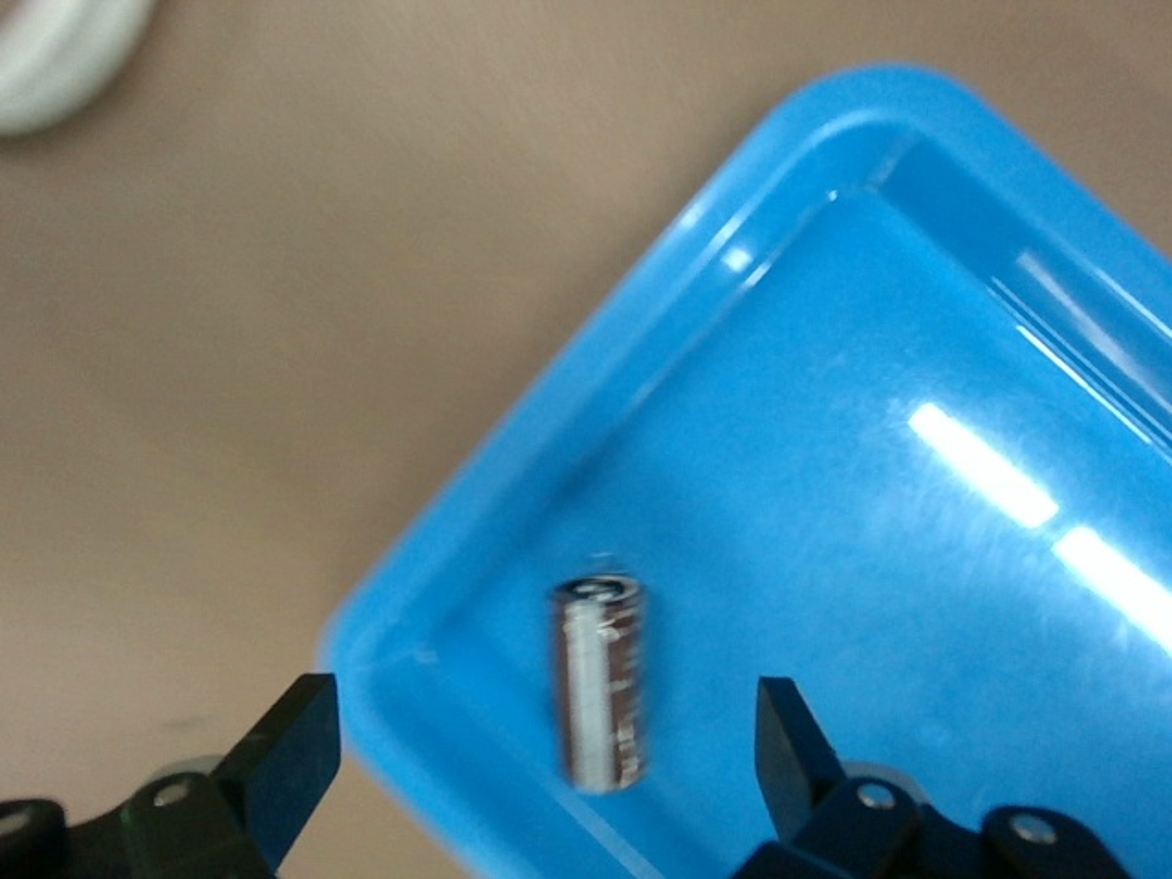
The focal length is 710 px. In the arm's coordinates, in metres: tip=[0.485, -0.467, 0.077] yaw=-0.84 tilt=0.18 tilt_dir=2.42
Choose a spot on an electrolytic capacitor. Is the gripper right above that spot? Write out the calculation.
Electrolytic capacitor: pixel (601, 682)
Going straight down, the gripper lands at: (588, 635)
Offset right in the image ≈ 0.004 m
Offset up in the image ≈ -0.015 m
Image right, in the arm's axes = (cos(yaw), sin(yaw)) = (cos(-0.84), sin(-0.84)) = (0.667, -0.745)
Image up, in the arm's axes = (-sin(yaw), cos(yaw)) = (0.745, 0.667)
Move = offset right × image right + offset up × image up = 0.004 × (0.667, -0.745) + (-0.015) × (0.745, 0.667) = (-0.009, -0.013) m
New position = tip + move = (0.485, -0.467) + (-0.009, -0.013) = (0.476, -0.480) m
Length of the move = √((-0.009)² + (-0.013)²) = 0.016 m
Lined up (within 0.02 m)? 0.016 < 0.02, so yes
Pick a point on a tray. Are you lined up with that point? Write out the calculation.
Tray: pixel (879, 458)
Going straight down, the gripper lands at: (588, 635)
Offset right in the image ≈ 0.088 m
Offset up in the image ≈ 0.050 m
Image right, in the arm's axes = (cos(yaw), sin(yaw)) = (cos(-0.84), sin(-0.84)) = (0.667, -0.745)
Image up, in the arm's axes = (-sin(yaw), cos(yaw)) = (0.745, 0.667)
Move = offset right × image right + offset up × image up = 0.088 × (0.667, -0.745) + 0.050 × (0.745, 0.667) = (0.096, -0.032) m
New position = tip + move = (0.485, -0.467) + (0.096, -0.032) = (0.581, -0.499) m
Length of the move = √(0.096² + (-0.032)²) = 0.101 m
Lined up (within 0.02 m)? 0.101 ≥ 0.02, so no
